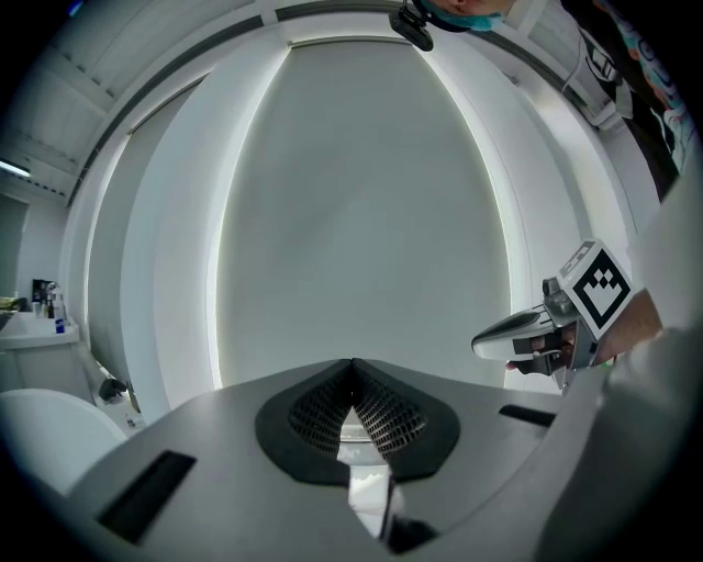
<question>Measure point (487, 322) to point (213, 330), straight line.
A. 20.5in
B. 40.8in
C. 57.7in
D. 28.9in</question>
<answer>D</answer>
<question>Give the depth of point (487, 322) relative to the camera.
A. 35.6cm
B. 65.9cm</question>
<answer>A</answer>
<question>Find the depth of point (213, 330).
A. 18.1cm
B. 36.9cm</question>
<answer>B</answer>
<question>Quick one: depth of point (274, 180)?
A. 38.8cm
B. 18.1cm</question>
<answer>A</answer>
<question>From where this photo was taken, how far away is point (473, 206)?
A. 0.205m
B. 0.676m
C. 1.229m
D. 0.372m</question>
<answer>D</answer>
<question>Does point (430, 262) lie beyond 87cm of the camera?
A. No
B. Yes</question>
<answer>A</answer>
